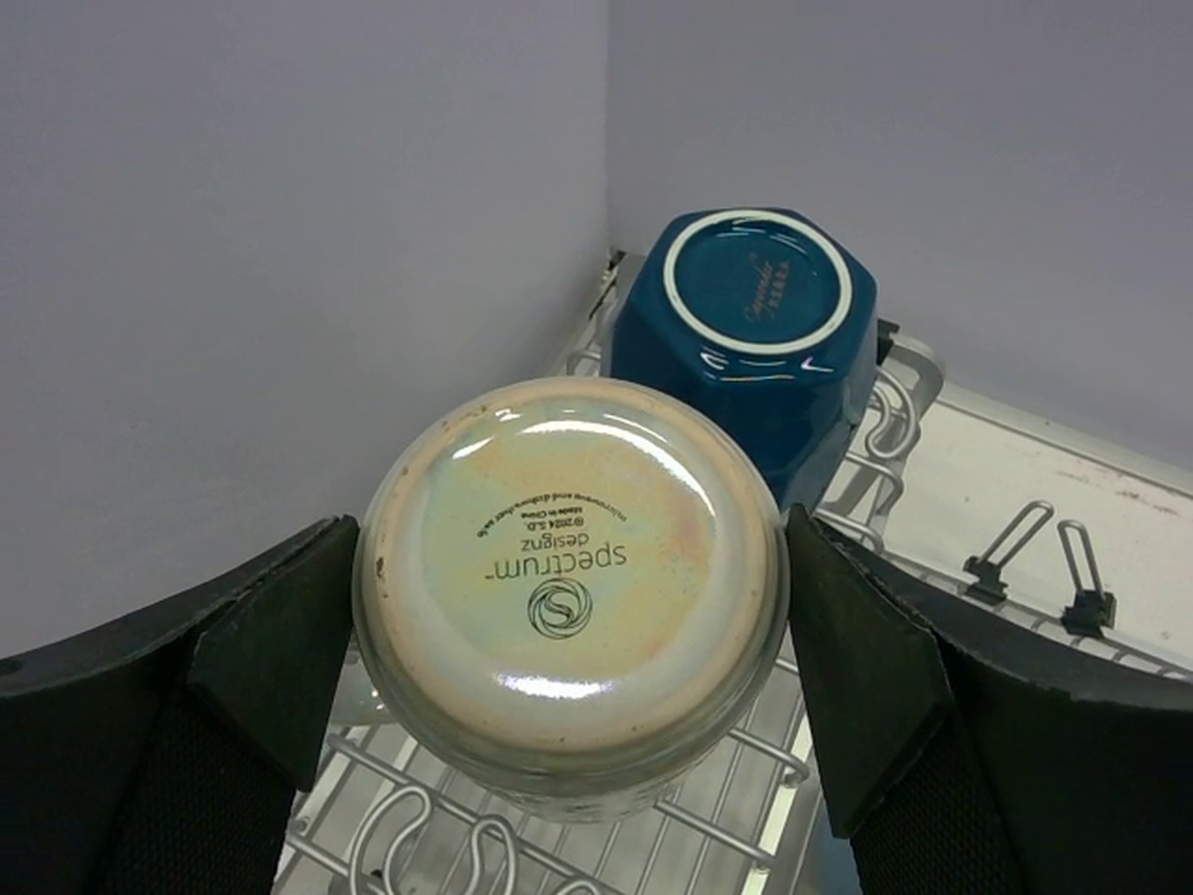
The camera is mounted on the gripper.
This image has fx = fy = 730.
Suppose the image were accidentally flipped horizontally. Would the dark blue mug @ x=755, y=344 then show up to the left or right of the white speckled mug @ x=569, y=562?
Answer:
Left.
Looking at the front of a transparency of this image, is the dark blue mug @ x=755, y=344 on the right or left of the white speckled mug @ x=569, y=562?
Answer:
Right.
